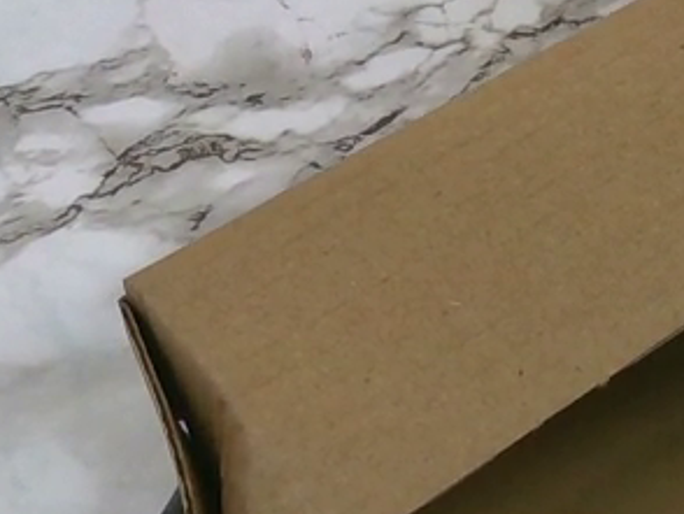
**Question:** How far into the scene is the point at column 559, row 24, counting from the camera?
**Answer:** That's 25.2cm.

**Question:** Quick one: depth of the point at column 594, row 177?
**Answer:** About 11.7cm.

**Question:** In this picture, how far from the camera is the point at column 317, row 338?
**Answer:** Its depth is about 10.2cm.

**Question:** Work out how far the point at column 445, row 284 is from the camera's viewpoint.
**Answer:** The camera is 10.7cm from the point at column 445, row 284.

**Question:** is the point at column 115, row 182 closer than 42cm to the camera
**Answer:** Yes

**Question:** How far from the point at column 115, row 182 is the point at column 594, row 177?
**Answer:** My estimate is 13.9cm.

